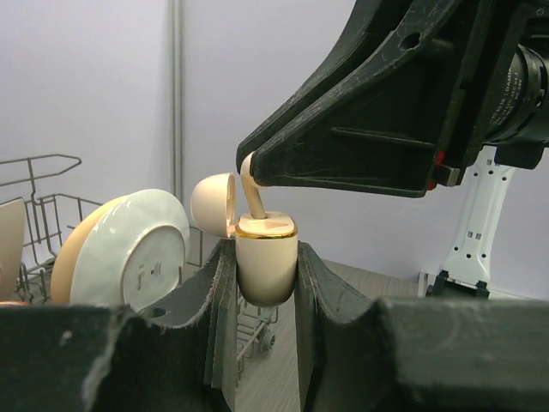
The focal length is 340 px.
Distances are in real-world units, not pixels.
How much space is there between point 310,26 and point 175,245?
0.59m

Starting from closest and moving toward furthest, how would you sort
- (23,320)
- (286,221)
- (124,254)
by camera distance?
(23,320), (286,221), (124,254)

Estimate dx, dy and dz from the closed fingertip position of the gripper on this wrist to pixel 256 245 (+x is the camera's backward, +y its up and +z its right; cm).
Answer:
(3.9, 0.6, -0.3)

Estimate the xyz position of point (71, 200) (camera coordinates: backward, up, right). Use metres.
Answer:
(-0.734, 0.016, -0.448)

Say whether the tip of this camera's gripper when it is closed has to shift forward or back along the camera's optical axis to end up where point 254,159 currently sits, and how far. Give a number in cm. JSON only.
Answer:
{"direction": "back", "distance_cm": 1.9}

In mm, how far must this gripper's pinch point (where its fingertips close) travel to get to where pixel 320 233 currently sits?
733

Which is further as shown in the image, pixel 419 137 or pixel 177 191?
pixel 177 191

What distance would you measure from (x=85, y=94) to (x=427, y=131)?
2.542ft

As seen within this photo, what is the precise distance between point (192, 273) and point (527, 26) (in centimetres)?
68.2

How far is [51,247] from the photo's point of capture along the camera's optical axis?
0.67m

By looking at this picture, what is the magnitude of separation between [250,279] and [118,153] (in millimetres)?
823

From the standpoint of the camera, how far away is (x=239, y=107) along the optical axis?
0.89 meters

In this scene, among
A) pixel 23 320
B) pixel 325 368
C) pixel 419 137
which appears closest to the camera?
pixel 23 320

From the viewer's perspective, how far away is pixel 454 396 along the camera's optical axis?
29 millimetres

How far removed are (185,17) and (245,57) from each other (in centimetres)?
21.3

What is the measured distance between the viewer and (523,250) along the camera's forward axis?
0.70m

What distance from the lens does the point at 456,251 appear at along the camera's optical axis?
0.47 metres

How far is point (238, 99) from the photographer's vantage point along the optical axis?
34.81 inches

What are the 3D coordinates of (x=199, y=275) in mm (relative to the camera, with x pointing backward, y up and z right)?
(-102, -21, -23)

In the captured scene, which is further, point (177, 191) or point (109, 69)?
point (177, 191)

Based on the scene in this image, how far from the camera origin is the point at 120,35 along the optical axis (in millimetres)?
764

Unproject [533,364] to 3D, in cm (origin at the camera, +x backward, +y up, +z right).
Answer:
(-3.1, -1.4, 2.4)

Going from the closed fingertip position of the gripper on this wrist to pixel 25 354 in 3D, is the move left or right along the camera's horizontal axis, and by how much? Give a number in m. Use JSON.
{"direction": "left", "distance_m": 0.020}

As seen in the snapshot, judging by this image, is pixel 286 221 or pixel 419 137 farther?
pixel 419 137

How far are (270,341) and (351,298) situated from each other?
462mm

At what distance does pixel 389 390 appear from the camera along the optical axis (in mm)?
36

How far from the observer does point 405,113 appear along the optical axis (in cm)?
14.4
